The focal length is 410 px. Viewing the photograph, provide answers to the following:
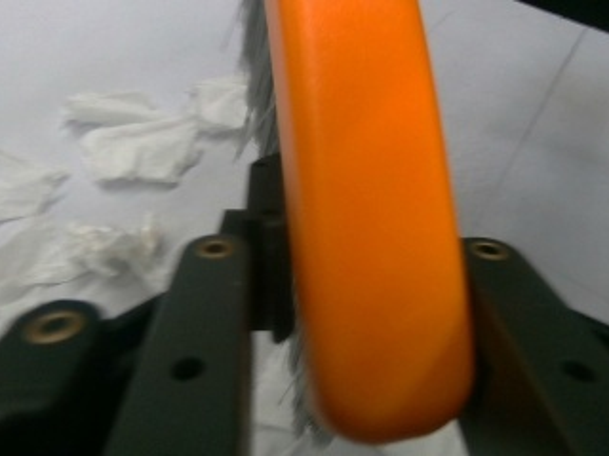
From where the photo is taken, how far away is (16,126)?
205 mm

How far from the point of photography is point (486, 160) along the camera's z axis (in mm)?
227

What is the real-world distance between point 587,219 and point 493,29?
176 millimetres

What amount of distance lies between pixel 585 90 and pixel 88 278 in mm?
314

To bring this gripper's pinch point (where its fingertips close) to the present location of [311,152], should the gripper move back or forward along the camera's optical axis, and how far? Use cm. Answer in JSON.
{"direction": "back", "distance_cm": 3.4}

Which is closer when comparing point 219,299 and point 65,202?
point 219,299

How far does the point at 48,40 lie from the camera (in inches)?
9.72

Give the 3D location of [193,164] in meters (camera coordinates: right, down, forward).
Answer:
(-0.055, -0.031, 0.202)

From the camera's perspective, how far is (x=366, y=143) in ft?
0.242

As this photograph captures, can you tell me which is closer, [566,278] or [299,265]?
[299,265]

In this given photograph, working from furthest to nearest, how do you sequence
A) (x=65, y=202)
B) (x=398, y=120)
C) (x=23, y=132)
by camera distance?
(x=23, y=132) → (x=65, y=202) → (x=398, y=120)

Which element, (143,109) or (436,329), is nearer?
(436,329)

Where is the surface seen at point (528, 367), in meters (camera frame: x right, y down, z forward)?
(0.029, 0.018, 0.054)

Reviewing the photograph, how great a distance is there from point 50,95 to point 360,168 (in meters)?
0.217

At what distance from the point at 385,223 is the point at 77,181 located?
0.169 m

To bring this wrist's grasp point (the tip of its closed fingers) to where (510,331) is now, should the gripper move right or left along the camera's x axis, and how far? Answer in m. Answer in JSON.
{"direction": "right", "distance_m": 0.026}

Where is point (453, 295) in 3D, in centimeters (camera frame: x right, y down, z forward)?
(2.5, 1.1, 6.9)

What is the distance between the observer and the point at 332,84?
2.97 inches

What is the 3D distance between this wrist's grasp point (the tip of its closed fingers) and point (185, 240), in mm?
90

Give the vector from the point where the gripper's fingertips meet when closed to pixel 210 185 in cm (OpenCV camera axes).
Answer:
(-4.9, -1.6, 8.9)

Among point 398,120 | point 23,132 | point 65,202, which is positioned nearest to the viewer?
point 398,120

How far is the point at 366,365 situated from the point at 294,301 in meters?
0.021

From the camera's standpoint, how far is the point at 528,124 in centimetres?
24.8

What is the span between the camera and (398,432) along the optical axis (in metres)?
0.066

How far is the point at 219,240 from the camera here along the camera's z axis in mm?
85

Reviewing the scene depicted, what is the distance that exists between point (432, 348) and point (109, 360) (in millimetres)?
52

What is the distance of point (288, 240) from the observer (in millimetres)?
82
